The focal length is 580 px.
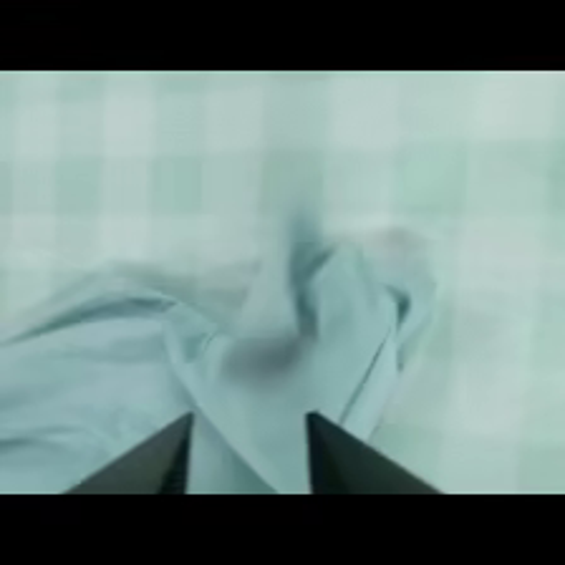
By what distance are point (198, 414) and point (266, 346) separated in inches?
2.68

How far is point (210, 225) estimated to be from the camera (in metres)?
0.372

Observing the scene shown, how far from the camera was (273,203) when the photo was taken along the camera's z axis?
0.355 metres

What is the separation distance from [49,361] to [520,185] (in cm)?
33.2

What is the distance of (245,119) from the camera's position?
360 millimetres

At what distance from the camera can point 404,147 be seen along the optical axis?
32.4cm

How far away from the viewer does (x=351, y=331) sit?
345 mm

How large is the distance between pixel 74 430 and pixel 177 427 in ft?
0.908

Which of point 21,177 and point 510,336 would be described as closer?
point 510,336

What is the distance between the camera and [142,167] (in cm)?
39.0

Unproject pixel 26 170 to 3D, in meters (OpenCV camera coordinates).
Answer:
(-0.162, -0.106, 0.428)

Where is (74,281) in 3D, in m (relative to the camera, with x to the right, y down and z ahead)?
(-0.123, -0.024, 0.416)

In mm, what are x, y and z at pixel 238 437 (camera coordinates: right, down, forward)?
(-5, 81, 379)

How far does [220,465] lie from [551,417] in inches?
7.95

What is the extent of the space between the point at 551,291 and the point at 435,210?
2.85 inches

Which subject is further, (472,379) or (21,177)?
(21,177)

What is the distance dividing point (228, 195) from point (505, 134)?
0.529ft

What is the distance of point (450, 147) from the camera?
315 millimetres

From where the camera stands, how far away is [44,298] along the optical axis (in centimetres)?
42.7

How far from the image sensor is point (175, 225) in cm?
38.2
